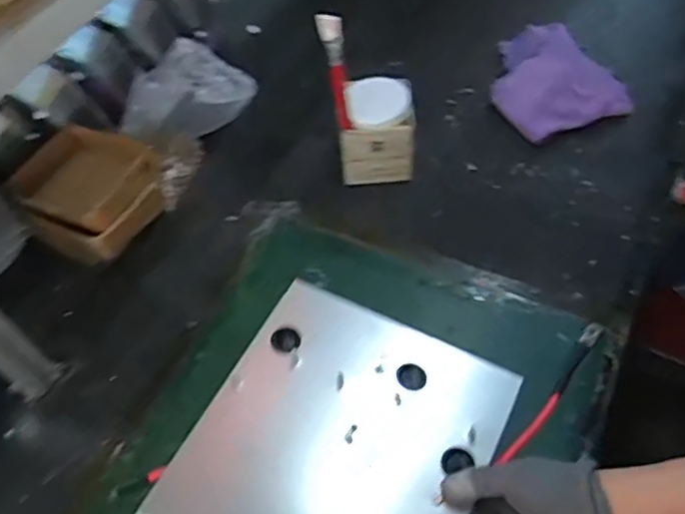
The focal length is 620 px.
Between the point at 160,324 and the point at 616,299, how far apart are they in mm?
624

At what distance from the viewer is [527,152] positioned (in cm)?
99.0

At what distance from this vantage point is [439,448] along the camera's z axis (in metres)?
0.532

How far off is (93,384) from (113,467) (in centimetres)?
11.8

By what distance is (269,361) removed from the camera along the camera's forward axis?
58.9cm

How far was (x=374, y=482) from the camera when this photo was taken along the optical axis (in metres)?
0.522

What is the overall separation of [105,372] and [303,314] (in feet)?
1.138

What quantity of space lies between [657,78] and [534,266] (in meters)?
0.626

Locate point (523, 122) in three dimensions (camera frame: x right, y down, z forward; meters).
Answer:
(0.302, -0.224, 1.035)

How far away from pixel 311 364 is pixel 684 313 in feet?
2.789

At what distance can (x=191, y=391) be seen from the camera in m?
0.795

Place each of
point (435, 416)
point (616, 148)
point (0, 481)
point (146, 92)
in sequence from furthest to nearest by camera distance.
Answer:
point (616, 148) > point (146, 92) > point (0, 481) > point (435, 416)

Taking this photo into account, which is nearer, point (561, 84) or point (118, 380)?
point (118, 380)

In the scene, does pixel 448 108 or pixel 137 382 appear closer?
pixel 137 382

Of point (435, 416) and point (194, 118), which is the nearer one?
point (435, 416)

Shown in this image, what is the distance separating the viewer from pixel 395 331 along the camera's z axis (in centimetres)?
59.9

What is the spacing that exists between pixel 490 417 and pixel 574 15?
1.075 metres

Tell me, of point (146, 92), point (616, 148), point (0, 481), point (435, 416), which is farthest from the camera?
point (616, 148)

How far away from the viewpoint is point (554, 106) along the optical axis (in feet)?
3.308

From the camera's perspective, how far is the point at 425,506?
50.8 centimetres

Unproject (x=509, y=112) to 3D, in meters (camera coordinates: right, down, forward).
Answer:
(0.278, -0.240, 1.036)

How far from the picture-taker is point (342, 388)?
0.572 meters

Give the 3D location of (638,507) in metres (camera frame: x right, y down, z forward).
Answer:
(0.208, 0.176, 0.425)
